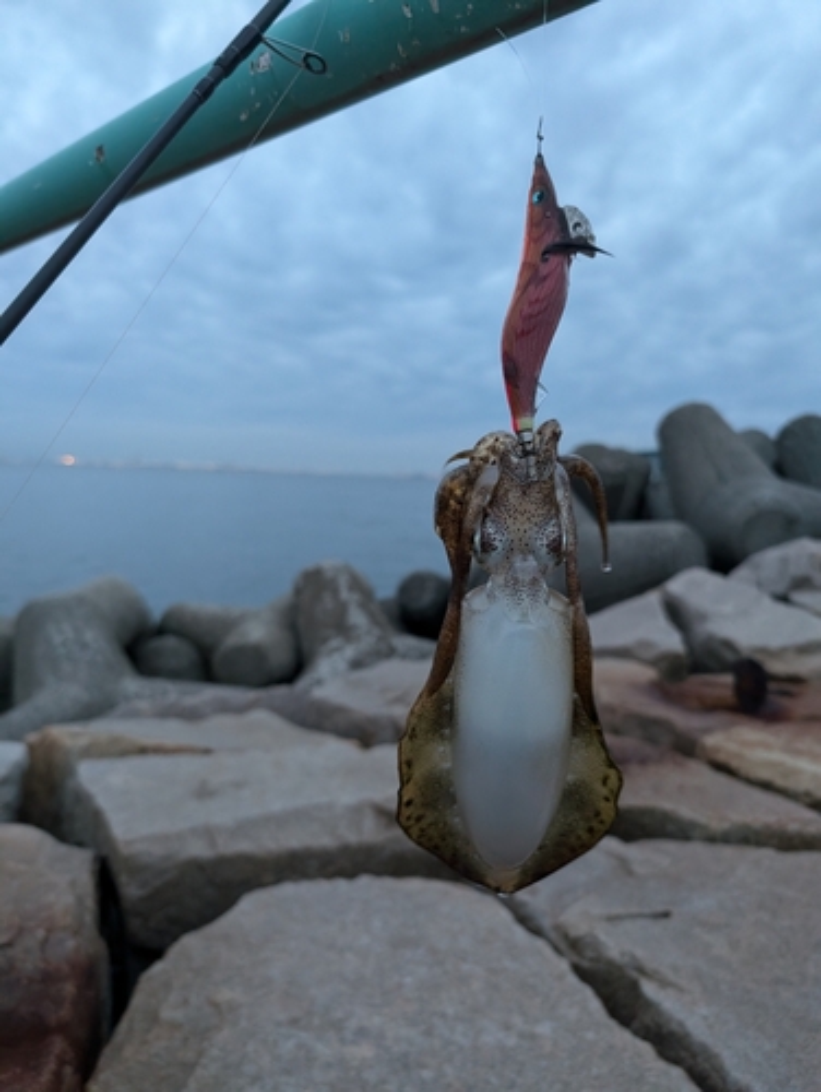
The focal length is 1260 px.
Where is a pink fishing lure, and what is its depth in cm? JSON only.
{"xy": [540, 291], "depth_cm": 45.3}
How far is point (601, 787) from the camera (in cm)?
50.3
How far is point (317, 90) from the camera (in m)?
0.636
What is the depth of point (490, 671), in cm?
48.9
